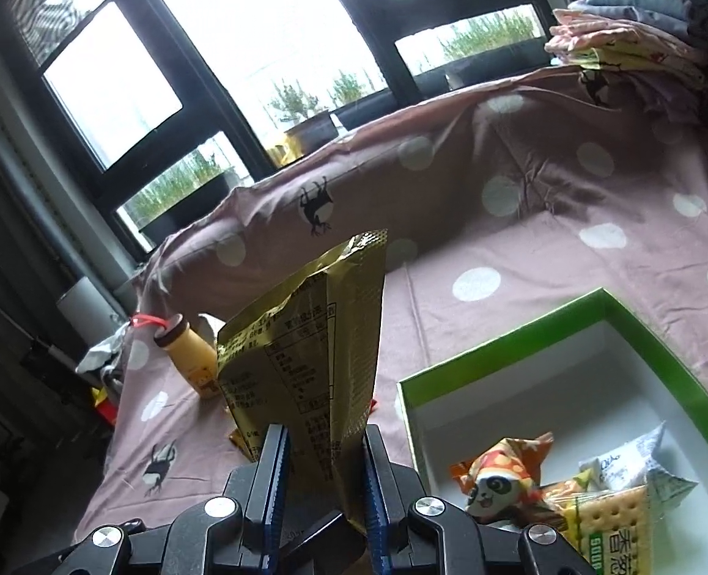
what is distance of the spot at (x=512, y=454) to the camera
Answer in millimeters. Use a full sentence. Along the camera's viewing axis, the spot at (x=512, y=454) is 208 millimeters out.
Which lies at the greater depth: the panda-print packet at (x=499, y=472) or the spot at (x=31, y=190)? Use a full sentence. Of the pair the panda-print packet at (x=499, y=472) and the spot at (x=31, y=190), the one farther out is the spot at (x=31, y=190).
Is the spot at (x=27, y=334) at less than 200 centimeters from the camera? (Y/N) Y.
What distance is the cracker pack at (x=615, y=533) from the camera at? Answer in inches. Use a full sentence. In this image, the depth of the cracker pack at (x=615, y=533) is roughly 5.2 inches.
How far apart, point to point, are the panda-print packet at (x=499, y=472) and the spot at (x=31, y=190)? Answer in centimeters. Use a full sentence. distance from the panda-print packet at (x=499, y=472) to the spot at (x=31, y=190) is roughly 163.4 centimeters
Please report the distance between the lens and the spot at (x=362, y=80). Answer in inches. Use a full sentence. The spot at (x=362, y=80) lies at roughly 48.0 inches from the camera.
